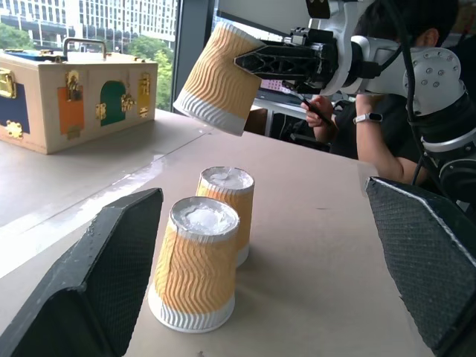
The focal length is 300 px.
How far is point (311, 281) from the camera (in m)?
0.296
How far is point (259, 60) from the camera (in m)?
0.272
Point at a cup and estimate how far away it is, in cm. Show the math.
Position in the image: (192, 289)
Opposite edges: (182, 331), (218, 201)
Span in the image = sqrt((218 - 182)^2 + (331 - 201)^2) = 135 px
Physical span: about 10.2 cm
Depth = focal length * physical span / span in the image = 300 * 10.2 / 135 = 22.7 cm
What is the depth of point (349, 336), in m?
0.242
